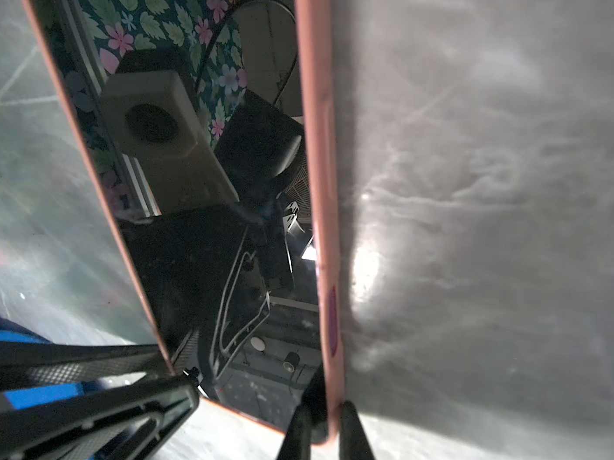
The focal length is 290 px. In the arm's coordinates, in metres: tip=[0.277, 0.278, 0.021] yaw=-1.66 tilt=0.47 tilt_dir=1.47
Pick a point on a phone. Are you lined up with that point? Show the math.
Phone: pixel (217, 195)
Going straight down, the gripper lands at: (321, 412)
Gap right in the picture ≈ -0.033 m
Gap up in the picture ≈ 0.063 m
Picture right, in the arm's axes = (cos(yaw), sin(yaw)) = (cos(-1.66), sin(-1.66)) = (-0.089, -0.996)
Picture up, in the arm's axes = (-sin(yaw), cos(yaw)) = (0.996, -0.089)
Move = gap right * picture right + gap up * picture up = -0.033 * (-0.089, -0.996) + 0.063 * (0.996, -0.089) = (0.066, 0.027) m
New position = tip + move = (0.277, 0.278) + (0.066, 0.027) = (0.343, 0.305) m
Distance to move = sqrt(0.066^2 + 0.027^2) = 0.071 m
Lined up (within 0.02 m)? 0.071 >= 0.02, so no
